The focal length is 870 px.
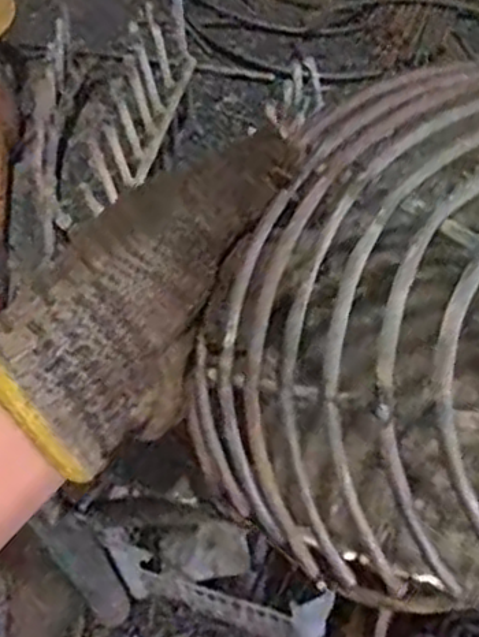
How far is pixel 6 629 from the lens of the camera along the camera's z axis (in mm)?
1298

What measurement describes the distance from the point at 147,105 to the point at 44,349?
26.2cm

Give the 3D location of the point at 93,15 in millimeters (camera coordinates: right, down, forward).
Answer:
(-120, -249, 701)

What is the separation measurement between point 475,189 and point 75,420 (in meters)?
0.166

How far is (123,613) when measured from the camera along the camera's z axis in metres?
1.303

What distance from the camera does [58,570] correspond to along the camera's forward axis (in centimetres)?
130.9

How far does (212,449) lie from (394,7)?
425 millimetres

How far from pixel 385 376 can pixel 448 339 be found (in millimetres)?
23

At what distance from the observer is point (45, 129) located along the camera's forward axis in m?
0.559

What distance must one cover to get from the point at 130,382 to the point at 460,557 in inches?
8.71

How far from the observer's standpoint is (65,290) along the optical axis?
326 mm

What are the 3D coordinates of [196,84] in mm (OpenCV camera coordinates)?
(-32, -173, 633)

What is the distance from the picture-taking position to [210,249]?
328 mm

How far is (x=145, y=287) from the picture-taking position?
320mm

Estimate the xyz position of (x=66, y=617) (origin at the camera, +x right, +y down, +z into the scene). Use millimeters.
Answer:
(-245, 421, 1299)

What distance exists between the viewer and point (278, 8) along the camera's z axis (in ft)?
2.169

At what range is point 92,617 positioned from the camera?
1299 mm

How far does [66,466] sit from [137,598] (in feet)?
3.368
